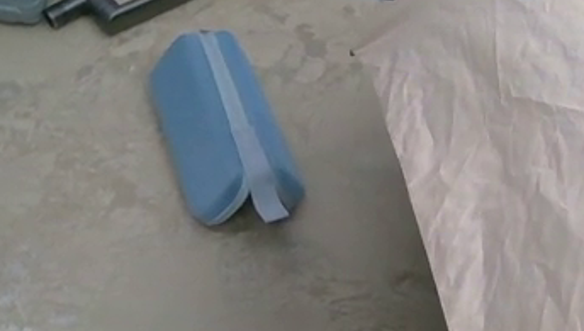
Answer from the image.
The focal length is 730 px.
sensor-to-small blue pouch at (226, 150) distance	0.622 m
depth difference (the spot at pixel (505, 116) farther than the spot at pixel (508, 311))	0.051 m
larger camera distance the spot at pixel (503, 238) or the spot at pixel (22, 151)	the spot at pixel (22, 151)
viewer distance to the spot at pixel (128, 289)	0.604 m
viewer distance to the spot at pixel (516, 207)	0.302 m
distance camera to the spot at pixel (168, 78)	0.690 m
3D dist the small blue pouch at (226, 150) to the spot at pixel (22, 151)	0.186 m
